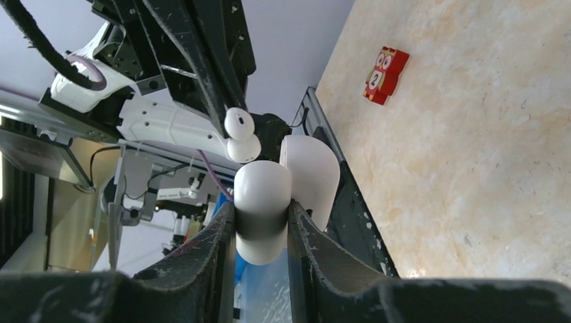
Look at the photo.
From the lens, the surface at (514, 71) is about 10.2 in away.
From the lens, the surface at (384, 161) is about 15.8 in away.
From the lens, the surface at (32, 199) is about 157.0 in away.
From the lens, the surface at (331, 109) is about 24.8 in away.
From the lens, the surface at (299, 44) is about 30.1 in away.
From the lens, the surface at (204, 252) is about 3.5 in away.
